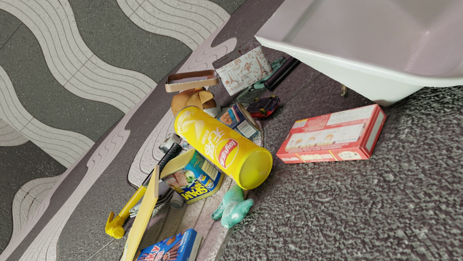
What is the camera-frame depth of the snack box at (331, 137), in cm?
47.7
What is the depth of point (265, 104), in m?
0.70
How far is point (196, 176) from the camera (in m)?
0.63
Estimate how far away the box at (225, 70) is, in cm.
88.0
